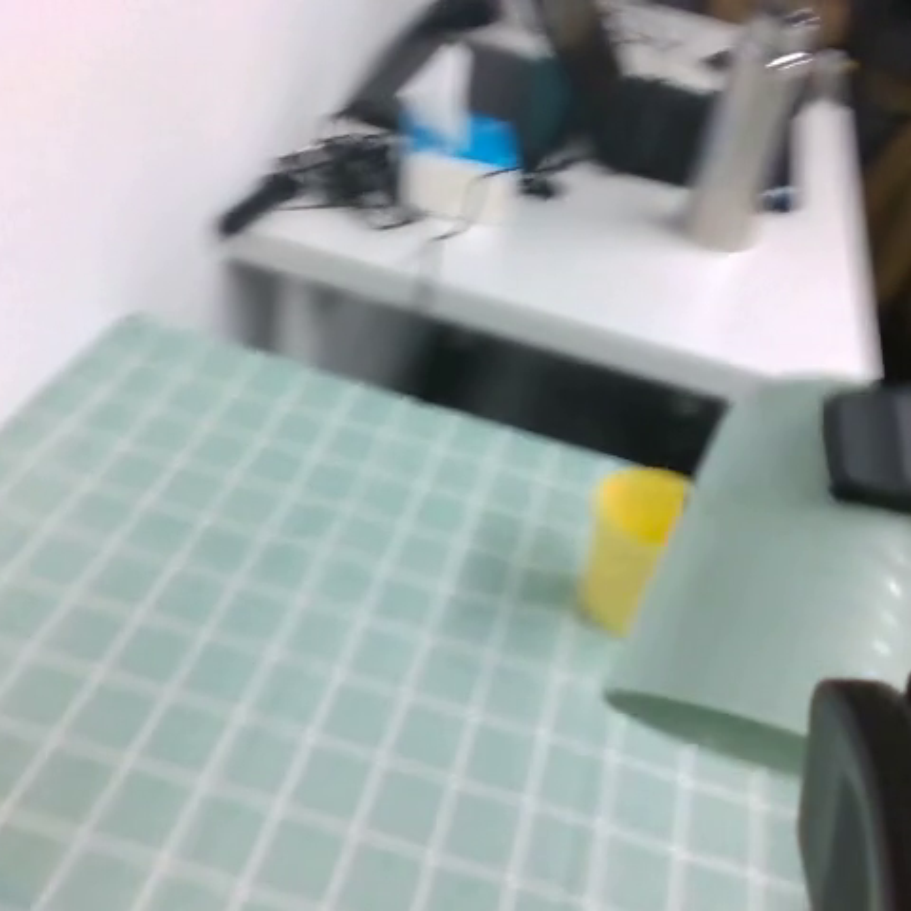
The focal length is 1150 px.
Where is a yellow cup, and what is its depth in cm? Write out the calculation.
Position in the image: (632, 541)
Edges: (588, 615), (652, 467)
Size in the image = sqrt((652 - 588)**2 + (615 - 467)**2) = 161 px
True size ~ 9.9 cm
Distance from the camera = focal length * true size / size in the image = 1150 * 9.9 / 161 = 70.7 cm
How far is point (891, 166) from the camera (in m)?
1.677
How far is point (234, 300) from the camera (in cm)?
110.0
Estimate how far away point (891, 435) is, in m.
0.243
